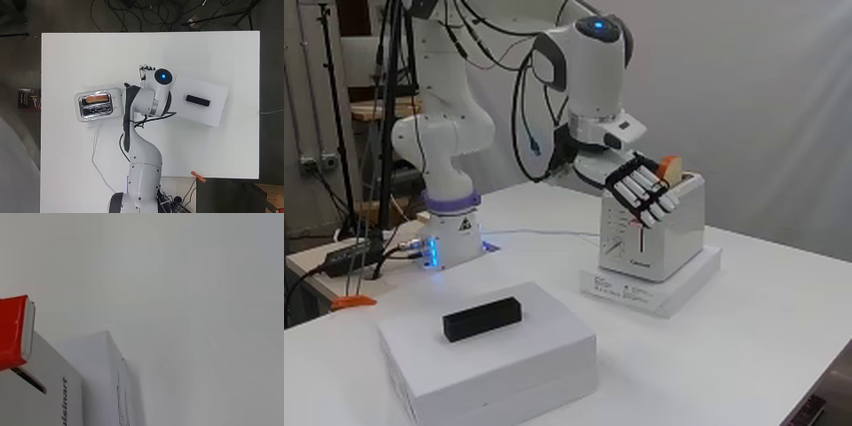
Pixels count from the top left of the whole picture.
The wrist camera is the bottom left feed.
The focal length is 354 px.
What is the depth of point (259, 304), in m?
0.356
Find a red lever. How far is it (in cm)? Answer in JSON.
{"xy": [6, 331], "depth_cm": 15.4}
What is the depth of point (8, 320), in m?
0.157
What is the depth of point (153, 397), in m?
0.333
